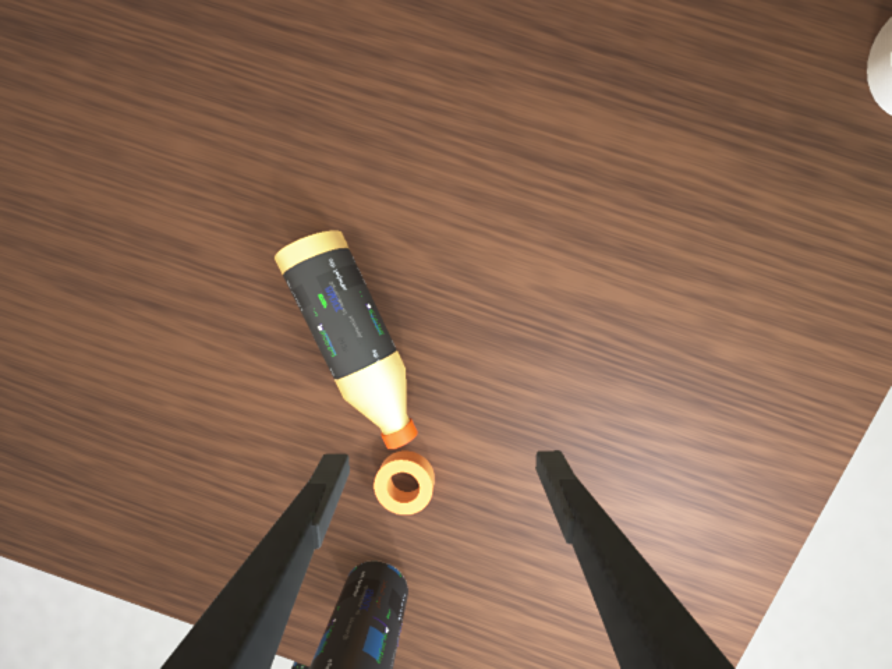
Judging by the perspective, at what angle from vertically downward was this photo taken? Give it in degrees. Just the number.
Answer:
10
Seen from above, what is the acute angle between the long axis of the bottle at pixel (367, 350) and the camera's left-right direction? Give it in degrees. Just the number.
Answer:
66
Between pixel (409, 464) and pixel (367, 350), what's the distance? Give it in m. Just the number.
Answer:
0.12
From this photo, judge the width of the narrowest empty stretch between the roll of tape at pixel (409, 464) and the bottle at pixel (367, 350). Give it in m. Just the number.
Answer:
0.02
